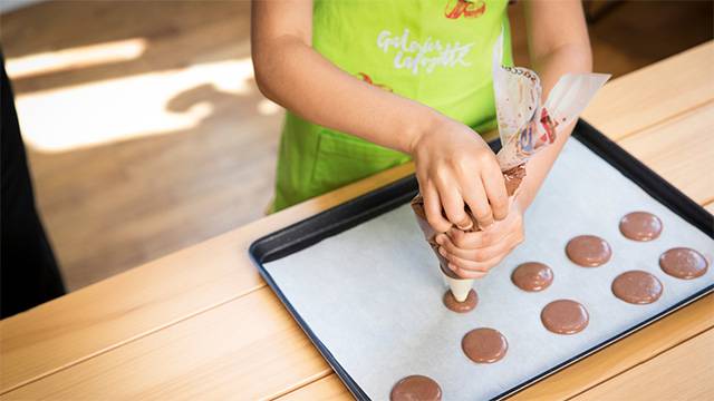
<question>How far from the camera would you say the piping bag at (519, 134) is? (in feet)</question>
<answer>It's 4.0 feet away.</answer>
<question>What's the range from the camera to the surface at (298, 130)? (in feet)</question>
<answer>5.6 feet or so.</answer>
<question>Camera-to-surface at (7, 169) range? (in feet)</question>
<answer>Roughly 5.6 feet.</answer>
